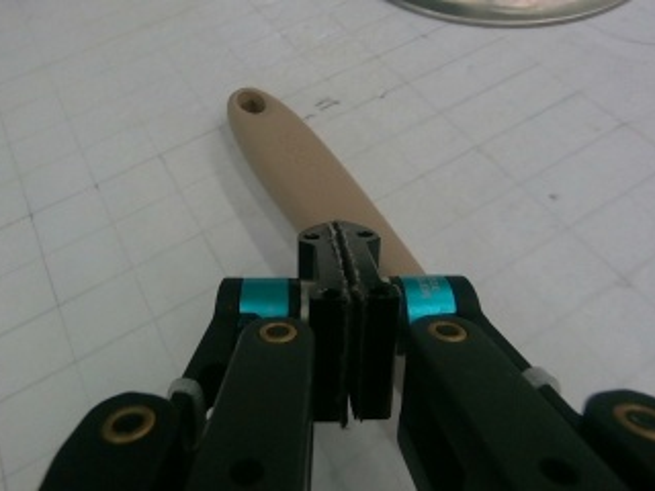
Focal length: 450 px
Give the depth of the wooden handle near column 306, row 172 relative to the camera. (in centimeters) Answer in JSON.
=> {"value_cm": 12.7}
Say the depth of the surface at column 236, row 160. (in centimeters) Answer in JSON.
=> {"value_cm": 15.3}
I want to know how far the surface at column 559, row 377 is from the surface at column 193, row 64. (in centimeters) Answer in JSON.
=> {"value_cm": 17.0}
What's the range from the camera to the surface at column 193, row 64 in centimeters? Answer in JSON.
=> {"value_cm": 18.1}
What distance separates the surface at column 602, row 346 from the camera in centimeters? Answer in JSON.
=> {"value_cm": 12.0}
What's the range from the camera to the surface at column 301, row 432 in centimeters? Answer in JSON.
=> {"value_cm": 4.9}
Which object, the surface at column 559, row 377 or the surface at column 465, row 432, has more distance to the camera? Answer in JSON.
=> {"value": "surface at column 559, row 377"}
